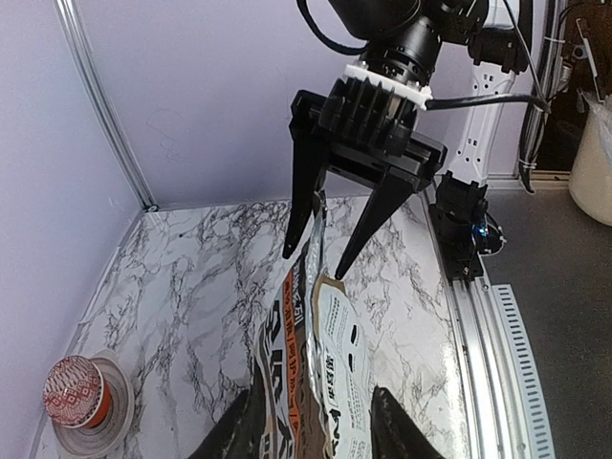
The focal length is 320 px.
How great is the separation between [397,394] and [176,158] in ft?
2.339

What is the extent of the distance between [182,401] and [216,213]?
440 millimetres

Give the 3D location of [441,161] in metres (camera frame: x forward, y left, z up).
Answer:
(0.189, -0.082, 0.047)

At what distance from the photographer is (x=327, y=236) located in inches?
25.18

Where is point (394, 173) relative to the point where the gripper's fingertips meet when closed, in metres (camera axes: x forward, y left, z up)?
(0.094, -0.048, 0.090)

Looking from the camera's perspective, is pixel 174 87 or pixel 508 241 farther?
pixel 174 87

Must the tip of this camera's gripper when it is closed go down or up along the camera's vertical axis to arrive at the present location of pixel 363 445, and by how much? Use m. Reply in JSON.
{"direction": "down", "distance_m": 0.092}

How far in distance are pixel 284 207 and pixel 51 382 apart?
59.0 cm

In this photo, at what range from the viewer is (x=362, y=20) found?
169 millimetres

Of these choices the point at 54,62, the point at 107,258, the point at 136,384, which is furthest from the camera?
the point at 107,258

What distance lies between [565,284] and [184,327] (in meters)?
0.704

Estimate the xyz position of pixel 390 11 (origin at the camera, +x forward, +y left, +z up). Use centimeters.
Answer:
(16.1, -4.8, 13.7)

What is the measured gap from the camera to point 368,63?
188 mm

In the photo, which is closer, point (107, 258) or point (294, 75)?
point (294, 75)

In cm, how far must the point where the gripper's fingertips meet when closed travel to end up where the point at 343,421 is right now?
10.4

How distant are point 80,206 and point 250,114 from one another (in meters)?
0.439

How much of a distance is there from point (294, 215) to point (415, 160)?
8.3 centimetres

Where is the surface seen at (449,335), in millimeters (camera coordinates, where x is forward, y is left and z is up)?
(452, -212, -153)

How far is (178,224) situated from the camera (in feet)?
2.412

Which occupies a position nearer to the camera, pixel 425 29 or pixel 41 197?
pixel 425 29

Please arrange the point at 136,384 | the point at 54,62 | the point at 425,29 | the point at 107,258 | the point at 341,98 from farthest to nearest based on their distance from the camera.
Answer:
the point at 107,258, the point at 54,62, the point at 136,384, the point at 425,29, the point at 341,98

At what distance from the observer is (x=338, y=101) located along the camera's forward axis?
173mm

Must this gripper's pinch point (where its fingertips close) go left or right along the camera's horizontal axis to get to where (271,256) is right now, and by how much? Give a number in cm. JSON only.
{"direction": "left", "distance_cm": 8.0}

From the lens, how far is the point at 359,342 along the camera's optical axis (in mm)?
285

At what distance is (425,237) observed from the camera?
23.66 inches

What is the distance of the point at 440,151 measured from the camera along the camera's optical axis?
18.5 centimetres

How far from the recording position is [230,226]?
0.702 m
